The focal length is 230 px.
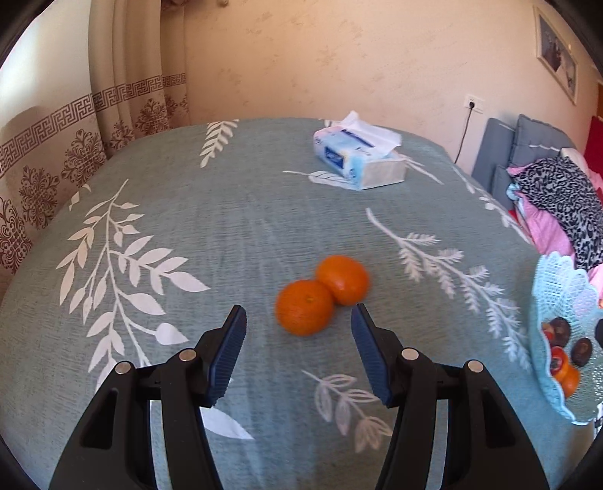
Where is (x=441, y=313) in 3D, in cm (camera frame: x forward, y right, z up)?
(17.5, 12.4, -6.0)

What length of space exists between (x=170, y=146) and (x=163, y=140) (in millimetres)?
39

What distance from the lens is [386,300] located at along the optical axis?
18.4cm

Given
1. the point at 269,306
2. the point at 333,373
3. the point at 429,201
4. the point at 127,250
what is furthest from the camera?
the point at 429,201

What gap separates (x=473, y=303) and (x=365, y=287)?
0.126 metres

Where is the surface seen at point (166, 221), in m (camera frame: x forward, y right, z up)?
(0.234, -0.154, 0.028)

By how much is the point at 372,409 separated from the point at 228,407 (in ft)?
0.307

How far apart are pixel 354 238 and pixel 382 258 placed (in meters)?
0.035

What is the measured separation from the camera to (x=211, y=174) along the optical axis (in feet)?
1.006

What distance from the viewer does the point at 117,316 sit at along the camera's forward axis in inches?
5.82

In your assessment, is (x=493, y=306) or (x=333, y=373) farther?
(x=493, y=306)

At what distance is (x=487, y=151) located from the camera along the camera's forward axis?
3.443ft

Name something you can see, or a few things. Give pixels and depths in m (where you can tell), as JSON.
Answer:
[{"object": "tissue pack", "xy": [358, 162], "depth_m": 0.279}, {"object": "grey-green leaf-print tablecloth", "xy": [225, 234], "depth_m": 0.226}, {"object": "basket", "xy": [559, 287]}]

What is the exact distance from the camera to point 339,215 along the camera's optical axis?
0.258 metres

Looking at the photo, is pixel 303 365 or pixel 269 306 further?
pixel 269 306

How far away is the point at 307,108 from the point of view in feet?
3.083

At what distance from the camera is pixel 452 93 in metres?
0.881

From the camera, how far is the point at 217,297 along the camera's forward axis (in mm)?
176
